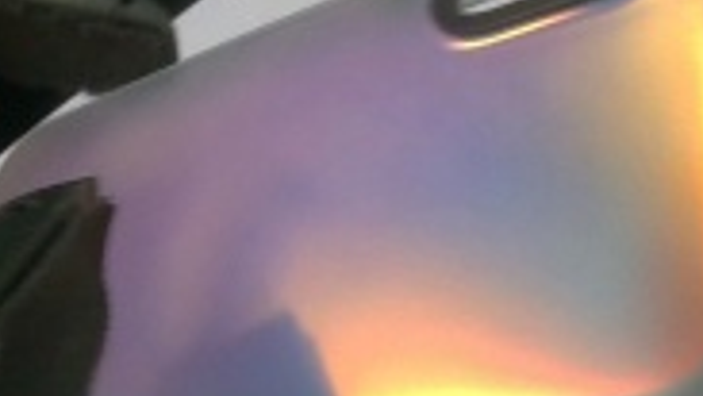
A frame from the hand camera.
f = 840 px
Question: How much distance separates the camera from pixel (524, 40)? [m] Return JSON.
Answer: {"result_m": 0.106}

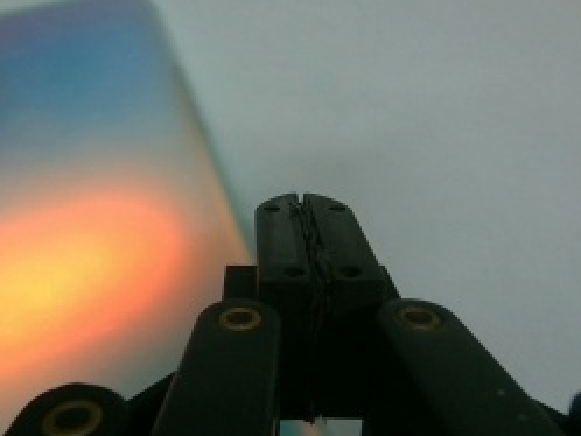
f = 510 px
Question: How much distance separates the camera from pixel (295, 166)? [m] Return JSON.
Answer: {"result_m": 0.134}

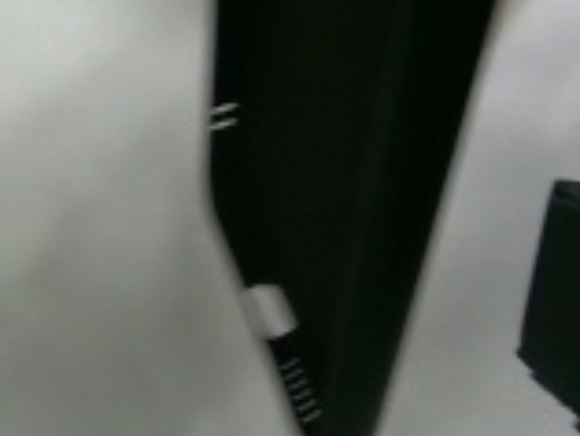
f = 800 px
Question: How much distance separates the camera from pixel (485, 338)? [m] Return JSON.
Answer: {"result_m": 0.243}

